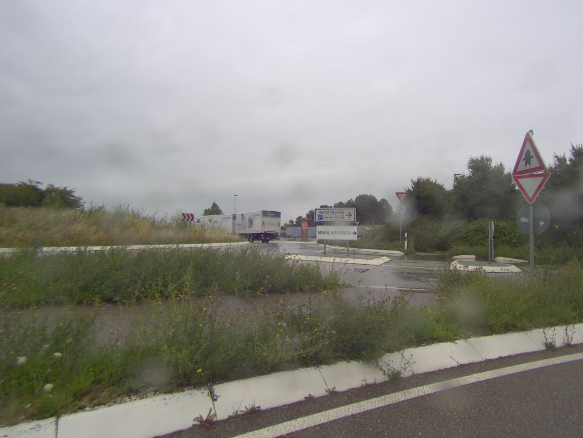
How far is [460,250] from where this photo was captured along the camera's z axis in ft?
66.3

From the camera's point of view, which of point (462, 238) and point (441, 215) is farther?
point (441, 215)

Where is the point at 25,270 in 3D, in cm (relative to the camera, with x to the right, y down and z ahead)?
(-463, 86, 624)

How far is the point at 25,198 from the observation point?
31070 mm

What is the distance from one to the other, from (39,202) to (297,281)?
113 feet

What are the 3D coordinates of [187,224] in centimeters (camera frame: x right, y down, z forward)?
(-761, 39, 2628)

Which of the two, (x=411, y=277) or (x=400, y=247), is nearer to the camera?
(x=411, y=277)

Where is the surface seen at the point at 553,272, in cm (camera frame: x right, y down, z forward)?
(451, 89, 618)

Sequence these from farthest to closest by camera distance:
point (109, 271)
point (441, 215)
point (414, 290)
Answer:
point (441, 215) > point (414, 290) > point (109, 271)

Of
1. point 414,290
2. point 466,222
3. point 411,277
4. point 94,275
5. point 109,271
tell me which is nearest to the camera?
point 94,275

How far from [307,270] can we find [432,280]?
8.60 ft

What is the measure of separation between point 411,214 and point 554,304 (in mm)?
30549

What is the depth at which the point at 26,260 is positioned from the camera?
20.4 feet

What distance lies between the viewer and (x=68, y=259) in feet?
20.5

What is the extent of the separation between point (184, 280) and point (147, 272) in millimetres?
640

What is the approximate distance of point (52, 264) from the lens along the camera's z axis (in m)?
6.14

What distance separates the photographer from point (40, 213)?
21.9 meters

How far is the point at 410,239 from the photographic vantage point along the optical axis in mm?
26882

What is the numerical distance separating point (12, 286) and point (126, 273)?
1.60m

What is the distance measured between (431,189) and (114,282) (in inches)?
1286

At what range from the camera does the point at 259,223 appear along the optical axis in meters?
41.0

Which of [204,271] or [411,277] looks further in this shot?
[411,277]

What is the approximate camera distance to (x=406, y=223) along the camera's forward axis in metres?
29.3
